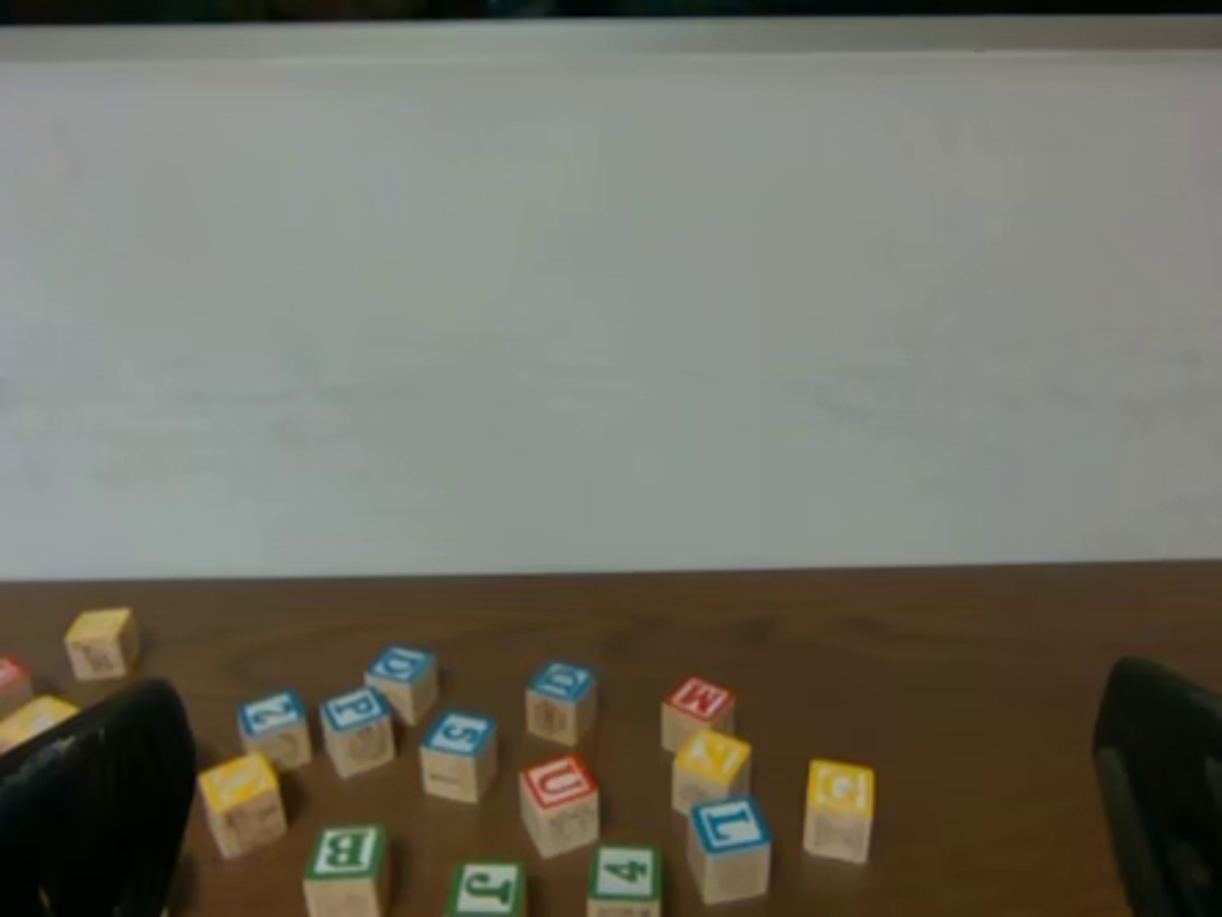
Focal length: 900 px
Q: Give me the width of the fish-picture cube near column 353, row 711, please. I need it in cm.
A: ~3 cm
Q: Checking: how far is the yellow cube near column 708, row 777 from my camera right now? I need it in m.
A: ~0.43 m
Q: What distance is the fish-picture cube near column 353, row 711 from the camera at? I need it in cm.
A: ~47 cm
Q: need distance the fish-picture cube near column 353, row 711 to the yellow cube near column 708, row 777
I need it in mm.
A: ~190 mm
